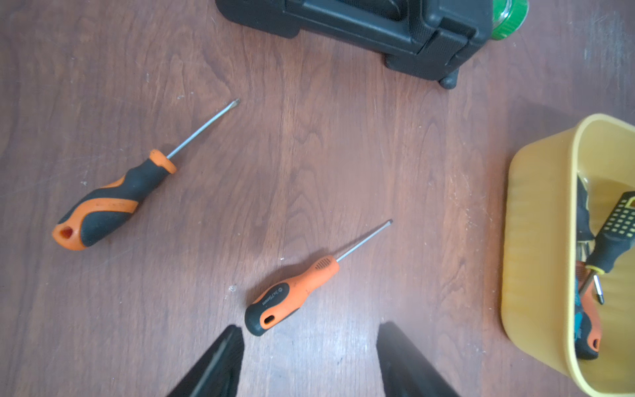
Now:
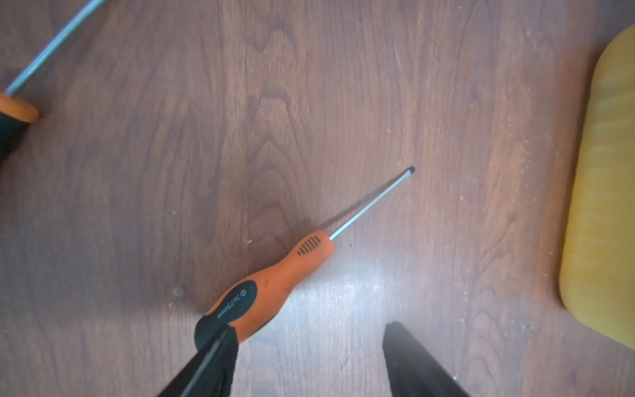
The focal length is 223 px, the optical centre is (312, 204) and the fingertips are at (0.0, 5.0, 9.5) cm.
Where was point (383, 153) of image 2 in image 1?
[372, 208]
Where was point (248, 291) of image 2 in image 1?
[283, 289]
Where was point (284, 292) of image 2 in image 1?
[305, 293]
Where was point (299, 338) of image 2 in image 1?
[309, 335]
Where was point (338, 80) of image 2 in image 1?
[346, 163]
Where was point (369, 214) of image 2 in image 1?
[362, 248]
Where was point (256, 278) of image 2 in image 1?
[288, 281]
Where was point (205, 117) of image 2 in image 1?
[266, 178]
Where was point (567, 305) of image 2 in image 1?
[508, 335]
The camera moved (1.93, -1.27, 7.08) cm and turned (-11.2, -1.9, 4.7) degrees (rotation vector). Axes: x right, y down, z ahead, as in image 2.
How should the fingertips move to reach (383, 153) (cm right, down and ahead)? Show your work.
In image 1: (372, 208)
Lens distortion: small
Without the rotation = (372, 208) rotated by (11.2, 1.9, -4.7) degrees = (379, 158)
Shift in y = 158 - 153 = 5 px, too small to triangulate
Depth: about 14.4 cm
Right of the camera: about 4.6 cm
Down from the camera: about -3.1 cm
From the fingertips = (right, down, depth) - fingertips = (4.6, -3.1, 14.4) - (0.0, 5.0, 9.5) = (4.6, -8.1, 4.9) cm
Between the fingers? no
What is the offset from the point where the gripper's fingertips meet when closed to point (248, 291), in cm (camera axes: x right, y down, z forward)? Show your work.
In image 1: (283, 289)
Lens distortion: small
Without the rotation = (283, 289) rotated by (11.2, 1.9, -4.7) degrees = (297, 243)
Shift in x = 297 - 248 = 49 px
Pixels from centre = 297 - 312 = -15 px
Depth = (focal length * move right - pixels from centre * move ahead) / shift = (223 * 1.93 - (-15) * 7.08) / 49 = (430.39 - (-106.2)) / 49 = 536.59 / 49 = 11.0 cm
Right of the camera: about -3.1 cm
Down from the camera: about 4.0 cm
From the fingertips = (right, down, depth) - fingertips = (-3.1, 4.0, 11.0) - (0.0, 5.0, 9.5) = (-3.1, -1.0, 1.5) cm
Between the fingers? no
